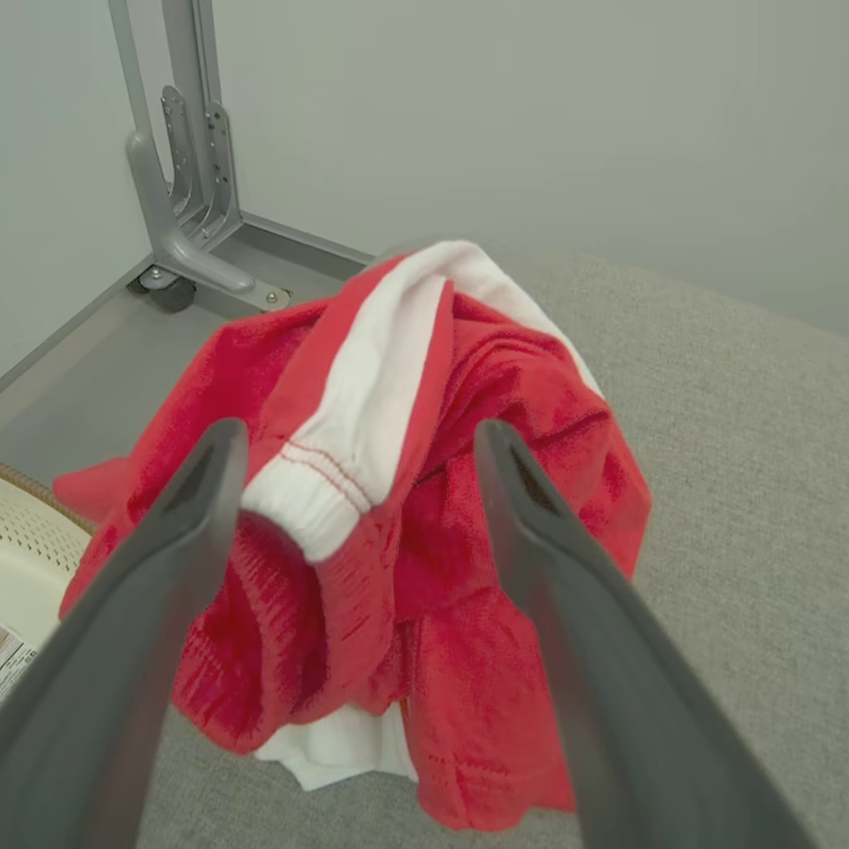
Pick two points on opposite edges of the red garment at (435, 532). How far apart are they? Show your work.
True size ≈ 13.4 cm
Endpoints: (212, 739), (595, 385)
Apparent size = √((595 - 212)² + (739 - 385)²) = 522 px
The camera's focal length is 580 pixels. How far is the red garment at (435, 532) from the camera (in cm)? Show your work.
Distance from the camera = focal length · true size / apparent size = 580 · 13.4 / 522 = 14.9 cm
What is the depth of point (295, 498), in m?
0.115
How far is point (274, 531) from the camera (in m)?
0.119
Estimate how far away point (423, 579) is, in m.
0.164
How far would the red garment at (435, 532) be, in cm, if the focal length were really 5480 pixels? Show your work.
Distance from the camera = focal length · true size / apparent size = 5480 · 13.4 / 522 = 140.7 cm
